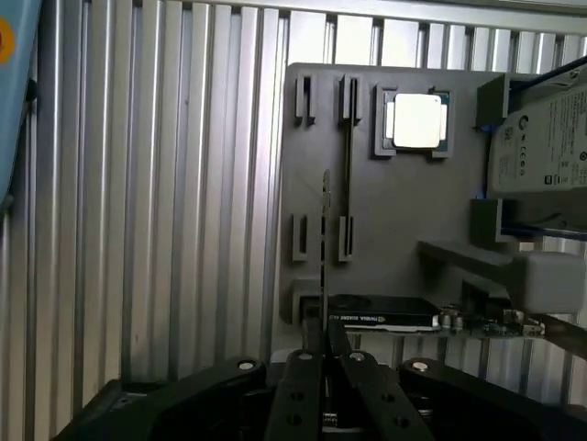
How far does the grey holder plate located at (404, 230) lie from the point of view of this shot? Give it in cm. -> 30.5 cm.
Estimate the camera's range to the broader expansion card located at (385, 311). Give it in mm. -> 237 mm.
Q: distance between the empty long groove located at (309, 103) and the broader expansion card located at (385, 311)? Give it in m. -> 0.165 m.
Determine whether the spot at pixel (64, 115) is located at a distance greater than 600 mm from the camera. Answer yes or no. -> No.
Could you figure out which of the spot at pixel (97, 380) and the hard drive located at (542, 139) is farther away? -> The spot at pixel (97, 380).
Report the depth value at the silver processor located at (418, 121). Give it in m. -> 0.287 m.
